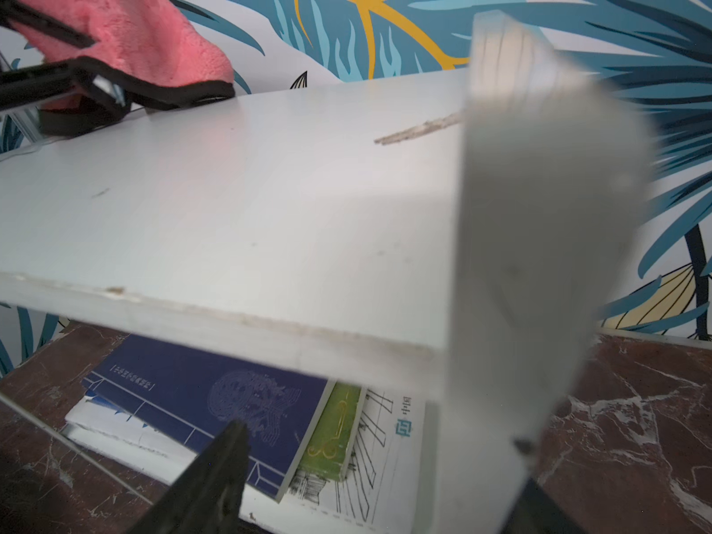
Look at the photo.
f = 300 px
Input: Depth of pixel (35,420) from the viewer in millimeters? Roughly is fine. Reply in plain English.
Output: Close to 428 mm.
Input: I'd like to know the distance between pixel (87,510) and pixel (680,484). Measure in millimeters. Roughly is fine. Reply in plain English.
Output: They're about 637 mm apart.
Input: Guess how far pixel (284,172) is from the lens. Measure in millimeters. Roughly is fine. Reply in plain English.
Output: 101 mm, roughly.
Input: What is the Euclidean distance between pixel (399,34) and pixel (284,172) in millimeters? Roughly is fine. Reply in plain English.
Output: About 324 mm apart.
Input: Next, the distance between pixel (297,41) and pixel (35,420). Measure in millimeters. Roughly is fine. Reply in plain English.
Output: Estimated: 614 mm.
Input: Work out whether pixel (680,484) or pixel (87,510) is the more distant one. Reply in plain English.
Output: Probably pixel (87,510).
